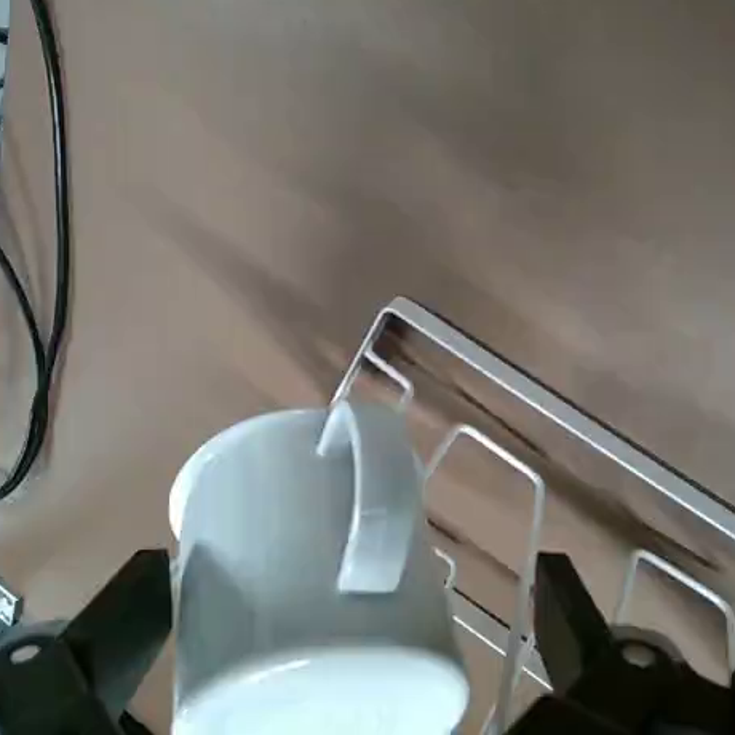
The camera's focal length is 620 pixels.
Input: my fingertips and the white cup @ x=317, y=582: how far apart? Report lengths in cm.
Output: 3.4 centimetres.
